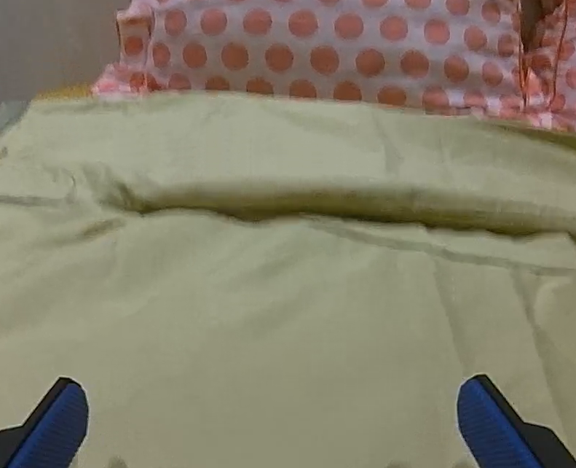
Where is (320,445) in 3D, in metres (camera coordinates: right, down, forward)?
(0.010, 0.066, 0.129)

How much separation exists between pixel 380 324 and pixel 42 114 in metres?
0.373

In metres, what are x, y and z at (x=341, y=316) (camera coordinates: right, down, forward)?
(0.022, 0.033, 0.179)

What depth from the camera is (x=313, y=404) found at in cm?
14.3

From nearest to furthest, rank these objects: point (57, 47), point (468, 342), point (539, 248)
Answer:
1. point (468, 342)
2. point (539, 248)
3. point (57, 47)

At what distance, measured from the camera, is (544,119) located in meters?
0.411

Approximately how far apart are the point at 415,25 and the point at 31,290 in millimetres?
397

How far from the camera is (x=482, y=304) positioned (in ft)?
0.615

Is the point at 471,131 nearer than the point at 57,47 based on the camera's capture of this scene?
Yes

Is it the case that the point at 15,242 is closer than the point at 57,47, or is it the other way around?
the point at 15,242

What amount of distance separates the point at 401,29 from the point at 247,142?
206mm

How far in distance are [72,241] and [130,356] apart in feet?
0.261

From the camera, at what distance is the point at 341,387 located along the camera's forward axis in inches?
5.89

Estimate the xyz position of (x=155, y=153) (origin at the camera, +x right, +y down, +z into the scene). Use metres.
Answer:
(-0.097, -0.060, 0.318)

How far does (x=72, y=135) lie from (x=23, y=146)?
0.141 ft

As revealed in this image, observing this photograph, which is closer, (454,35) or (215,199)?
(215,199)

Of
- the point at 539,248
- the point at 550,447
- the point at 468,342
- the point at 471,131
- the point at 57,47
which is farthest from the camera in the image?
the point at 57,47

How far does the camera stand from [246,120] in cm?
35.6

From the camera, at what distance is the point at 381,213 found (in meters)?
0.237

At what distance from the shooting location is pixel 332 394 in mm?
147

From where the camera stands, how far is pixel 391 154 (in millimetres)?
285

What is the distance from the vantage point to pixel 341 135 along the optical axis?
1.043ft

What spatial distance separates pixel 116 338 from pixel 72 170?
5.54 inches
